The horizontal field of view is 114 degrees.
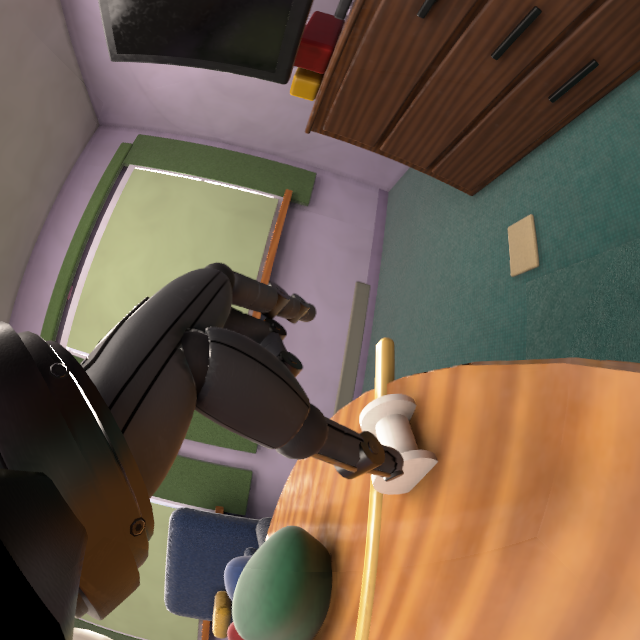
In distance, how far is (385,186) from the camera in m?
2.534

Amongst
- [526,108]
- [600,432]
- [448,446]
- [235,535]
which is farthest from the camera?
[235,535]

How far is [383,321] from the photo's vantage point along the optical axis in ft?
7.005

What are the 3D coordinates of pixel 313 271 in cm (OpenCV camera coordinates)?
(-4.6, -34.6, 227.3)

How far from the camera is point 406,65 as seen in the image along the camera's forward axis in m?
0.779

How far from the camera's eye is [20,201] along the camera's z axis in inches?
55.27

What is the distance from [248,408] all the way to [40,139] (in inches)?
103.63

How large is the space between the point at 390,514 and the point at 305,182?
2.443 metres

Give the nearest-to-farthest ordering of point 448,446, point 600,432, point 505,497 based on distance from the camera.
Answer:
1. point 600,432
2. point 505,497
3. point 448,446

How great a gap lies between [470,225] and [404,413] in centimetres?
142.8

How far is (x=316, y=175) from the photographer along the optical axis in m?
2.441

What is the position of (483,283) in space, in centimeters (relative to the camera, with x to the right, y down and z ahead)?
(68.1, -15.2, 121.2)

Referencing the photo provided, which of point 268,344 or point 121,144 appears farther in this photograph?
point 121,144

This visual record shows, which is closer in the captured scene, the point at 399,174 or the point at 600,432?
the point at 600,432

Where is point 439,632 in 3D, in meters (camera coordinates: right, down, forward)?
(0.066, 0.171, 0.107)

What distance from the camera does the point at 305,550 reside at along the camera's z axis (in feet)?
0.804

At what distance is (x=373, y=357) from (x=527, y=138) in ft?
5.325

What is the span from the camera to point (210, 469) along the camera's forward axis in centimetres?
177.2

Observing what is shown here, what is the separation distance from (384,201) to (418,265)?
1011 millimetres

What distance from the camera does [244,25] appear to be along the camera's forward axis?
0.764 m

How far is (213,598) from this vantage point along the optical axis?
125.7 centimetres

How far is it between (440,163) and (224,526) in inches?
80.60

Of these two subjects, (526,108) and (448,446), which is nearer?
(448,446)
